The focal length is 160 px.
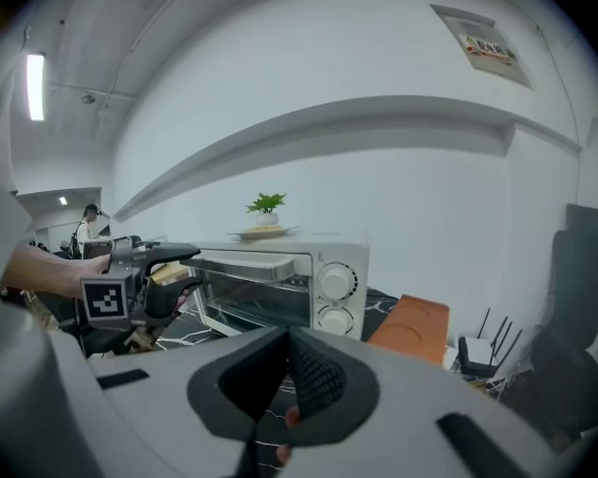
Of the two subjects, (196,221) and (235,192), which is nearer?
(235,192)

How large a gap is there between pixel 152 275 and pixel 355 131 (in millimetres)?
1513

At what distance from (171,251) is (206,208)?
990mm

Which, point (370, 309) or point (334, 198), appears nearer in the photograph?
point (370, 309)

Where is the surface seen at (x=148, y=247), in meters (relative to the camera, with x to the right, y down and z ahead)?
(-0.234, 0.010, 0.189)

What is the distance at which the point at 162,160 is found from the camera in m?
0.960

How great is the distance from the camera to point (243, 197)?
35.71 inches

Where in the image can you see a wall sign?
[490, 50]

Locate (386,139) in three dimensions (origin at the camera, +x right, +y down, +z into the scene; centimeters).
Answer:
(39.1, -44.4, 60.3)

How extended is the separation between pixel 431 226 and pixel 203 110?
139.6 cm

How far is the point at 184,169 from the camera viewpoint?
3.282ft

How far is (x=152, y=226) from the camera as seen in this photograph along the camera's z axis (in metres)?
1.440

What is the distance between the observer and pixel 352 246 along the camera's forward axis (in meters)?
0.189

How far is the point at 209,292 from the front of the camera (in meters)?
0.390

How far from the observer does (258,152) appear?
2.720 feet

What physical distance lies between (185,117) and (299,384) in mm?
1436

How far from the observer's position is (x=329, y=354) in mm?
67

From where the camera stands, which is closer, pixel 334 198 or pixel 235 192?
pixel 334 198
